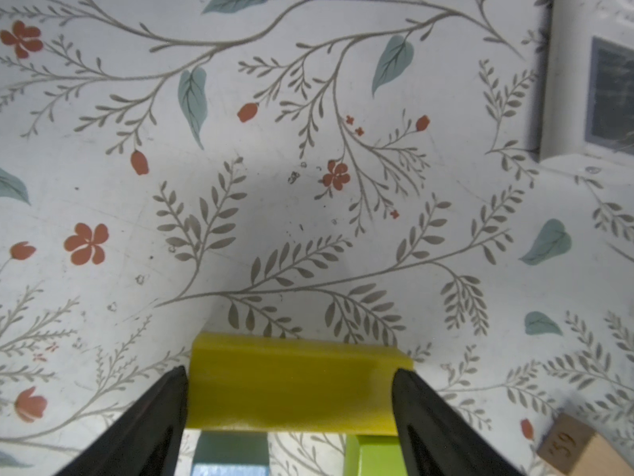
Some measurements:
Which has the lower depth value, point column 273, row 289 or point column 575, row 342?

Point column 273, row 289

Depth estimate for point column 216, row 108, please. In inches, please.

About 4.4in

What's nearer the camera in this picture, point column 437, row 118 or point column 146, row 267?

Point column 146, row 267

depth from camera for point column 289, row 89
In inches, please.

About 4.8in

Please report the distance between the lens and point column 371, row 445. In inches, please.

About 4.3in

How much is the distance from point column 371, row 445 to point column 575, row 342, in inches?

About 4.8in

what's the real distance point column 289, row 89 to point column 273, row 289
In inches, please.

About 3.3in

